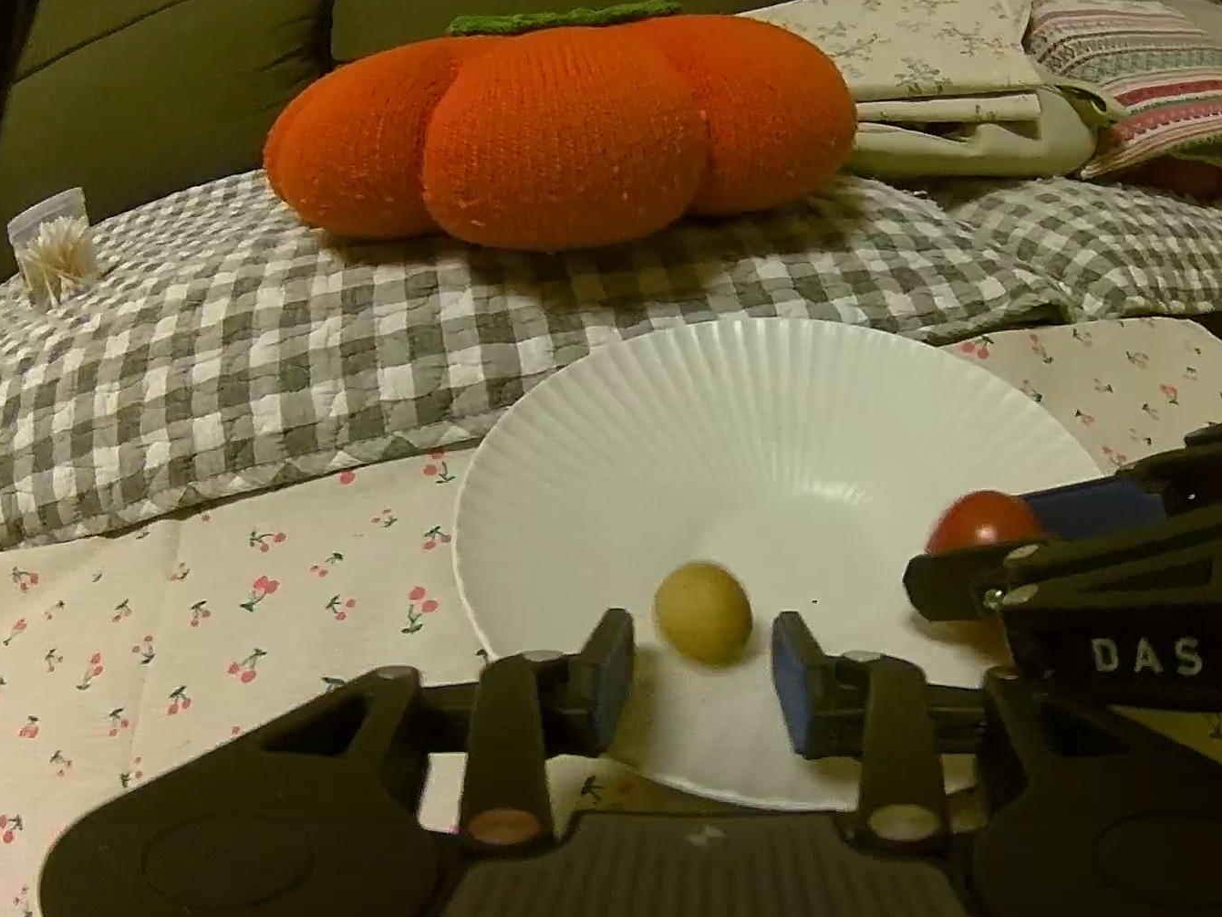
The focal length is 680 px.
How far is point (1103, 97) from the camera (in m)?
0.43
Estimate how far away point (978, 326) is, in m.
0.33
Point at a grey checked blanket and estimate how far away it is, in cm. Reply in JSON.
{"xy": [238, 353], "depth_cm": 25.3}
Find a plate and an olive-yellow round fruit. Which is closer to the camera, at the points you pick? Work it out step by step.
Plate: pixel (801, 456), depth ≈ 26.0 cm
Olive-yellow round fruit: pixel (704, 617), depth ≈ 14.8 cm
Comparison: 14.8 < 26.0
Closer: olive-yellow round fruit
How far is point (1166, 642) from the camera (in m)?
0.08
